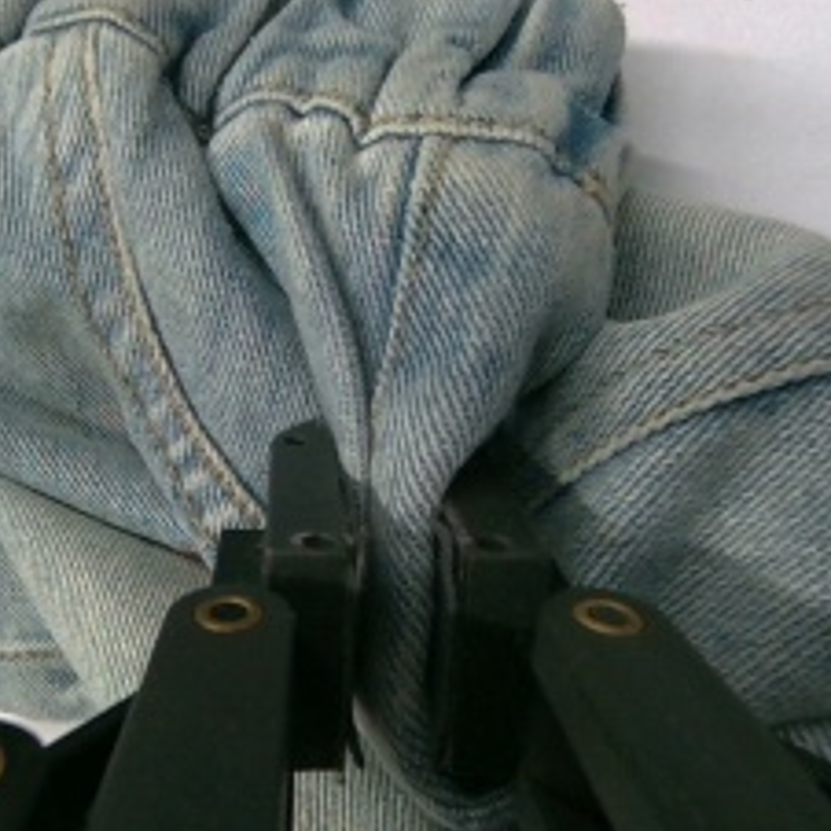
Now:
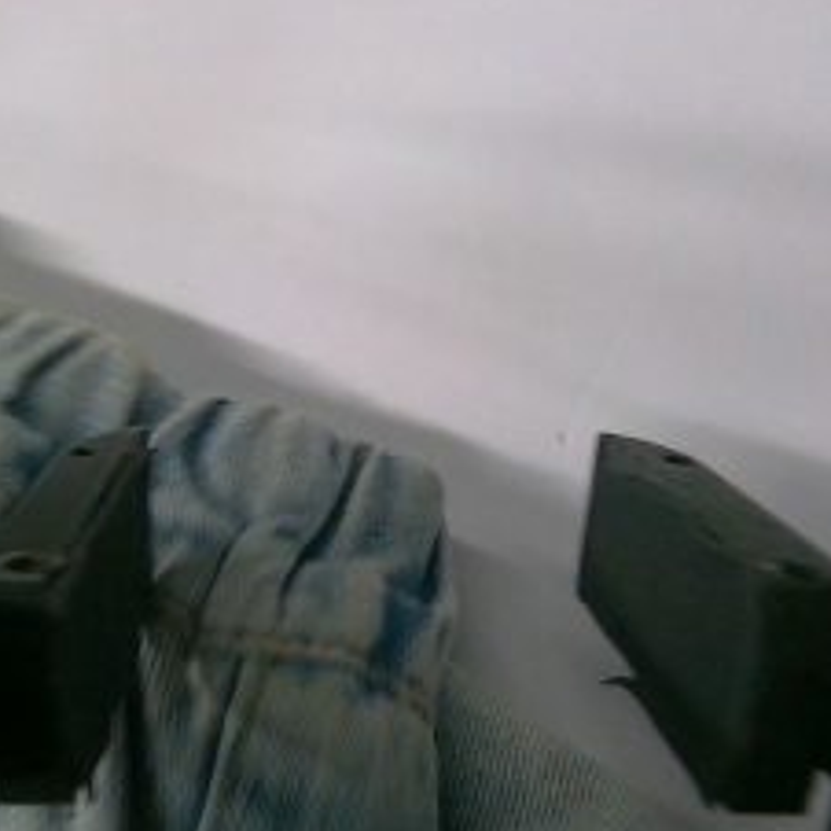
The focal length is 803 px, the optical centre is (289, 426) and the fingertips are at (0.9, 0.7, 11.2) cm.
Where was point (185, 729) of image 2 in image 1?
[366, 208]
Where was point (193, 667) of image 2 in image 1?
[366, 156]
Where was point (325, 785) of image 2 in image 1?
[518, 235]
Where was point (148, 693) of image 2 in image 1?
[320, 190]
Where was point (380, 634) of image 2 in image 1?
[566, 128]
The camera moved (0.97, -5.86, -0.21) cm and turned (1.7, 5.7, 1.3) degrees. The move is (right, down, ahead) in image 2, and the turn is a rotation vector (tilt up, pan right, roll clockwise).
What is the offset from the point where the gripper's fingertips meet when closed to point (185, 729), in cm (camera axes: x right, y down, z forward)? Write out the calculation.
Same point in image 1: (366, 208)
Lens distortion: small
Without the rotation = (366, 208) rotated by (-1.7, -5.7, -1.3) degrees = (281, 233)
Shift in y = 233 - 729 = -496 px
Pixels from centre = 233 - 426 = -193 px
Depth = (focal length × move down - pixels from centre × move ahead) / shift = (803 × (-5.86) - (-193) × (-0.21)) / (-496) = (-4705.58 - 40.53) / (-496) = -4746.11 / (-496) = 9.6 cm
Right of the camera = (x - centre x) × depth / focal length = (185 - 289) × 9.6 / 803 = -1.2 cm
Down from the camera = (y - centre y) × depth / focal length = (729 - 426) × 9.6 / 803 = 3.6 cm
Offset = (right, down, depth) - fingertips = (-1.2, 3.6, 9.6) - (0.9, 0.7, 11.2) = (-2.1, 2.9, -1.6) cm
Between the fingers? no
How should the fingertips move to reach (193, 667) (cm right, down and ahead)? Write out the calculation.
Same point in image 1: (366, 156)
Lens distortion: small
Without the rotation = (366, 156) rotated by (-1.7, -5.7, -1.3) degrees = (280, 183)
Shift in y = 183 - 667 = -484 px
Pixels from centre = 183 - 426 = -243 px
Depth = (focal length × move down - pixels from centre × move ahead) / shift = (803 × (-5.86) - (-243) × (-0.21)) / (-484) = (-4705.58 - 51.03) / (-484) = -4756.61 / (-484) = 9.8 cm
Right of the camera = (x - centre x) × depth / focal length = (193 - 289) × 9.8 / 803 = -1.2 cm
Down from the camera = (y - centre y) × depth / focal length = (667 - 426) × 9.8 / 803 = 2.9 cm
Offset = (right, down, depth) - fingertips = (-1.2, 2.9, 9.8) - (0.9, 0.7, 11.2) = (-2.1, 2.2, -1.4) cm
Between the fingers? maybe
